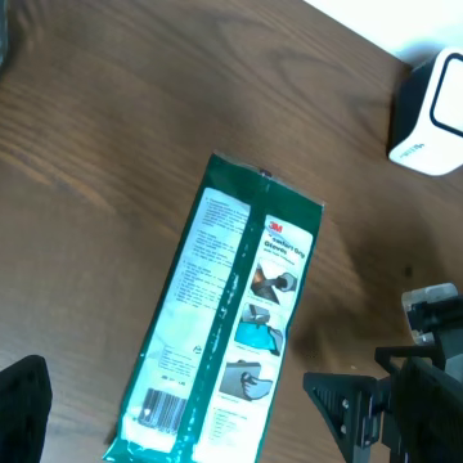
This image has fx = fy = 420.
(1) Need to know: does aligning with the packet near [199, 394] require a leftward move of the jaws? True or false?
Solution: true
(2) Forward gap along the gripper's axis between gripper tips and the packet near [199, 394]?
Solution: I'd say 20.0 centimetres.
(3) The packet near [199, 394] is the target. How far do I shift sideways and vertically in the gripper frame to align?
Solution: Move the gripper 1.6 centimetres to the left and 22.2 centimetres down.
